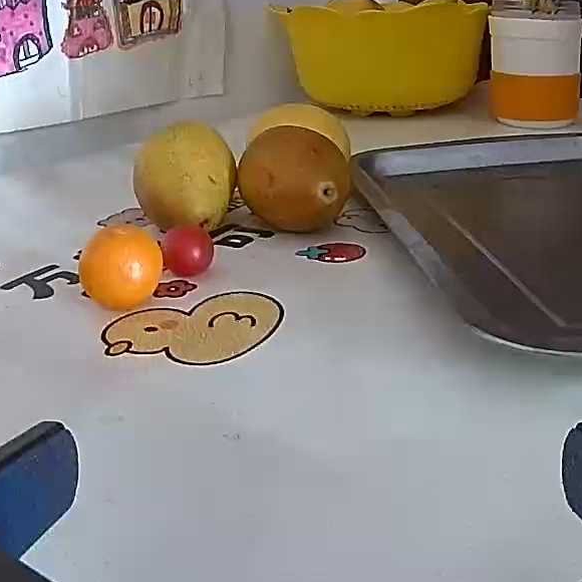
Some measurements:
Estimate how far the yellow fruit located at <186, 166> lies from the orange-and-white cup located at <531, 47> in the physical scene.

351 mm

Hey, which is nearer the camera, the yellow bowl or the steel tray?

The steel tray

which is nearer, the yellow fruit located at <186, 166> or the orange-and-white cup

The yellow fruit

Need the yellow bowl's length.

163 mm

